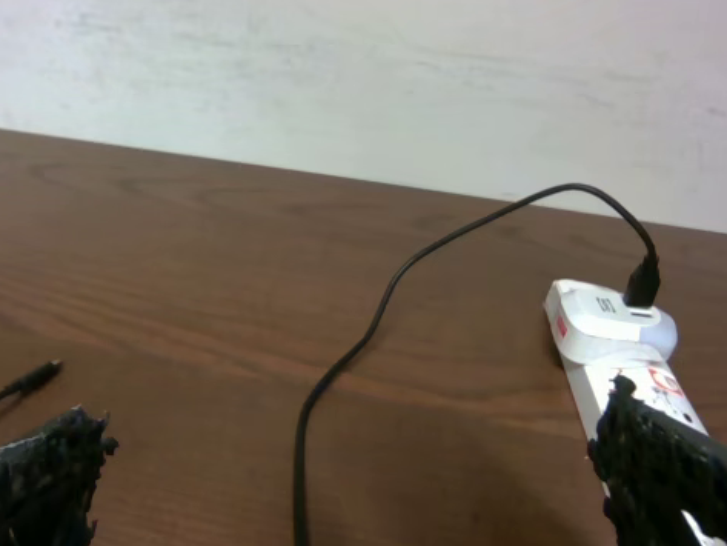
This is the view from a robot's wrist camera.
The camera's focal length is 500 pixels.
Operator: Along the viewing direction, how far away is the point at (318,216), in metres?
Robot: ~0.524 metres
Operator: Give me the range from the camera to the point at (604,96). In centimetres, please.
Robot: ~53.6 centimetres
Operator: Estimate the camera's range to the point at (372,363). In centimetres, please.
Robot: ~34.7 centimetres
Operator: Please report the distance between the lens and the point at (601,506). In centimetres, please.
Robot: ~27.4 centimetres
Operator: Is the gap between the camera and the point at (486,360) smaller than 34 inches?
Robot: yep
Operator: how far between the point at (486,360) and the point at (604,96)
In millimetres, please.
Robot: ~346 millimetres
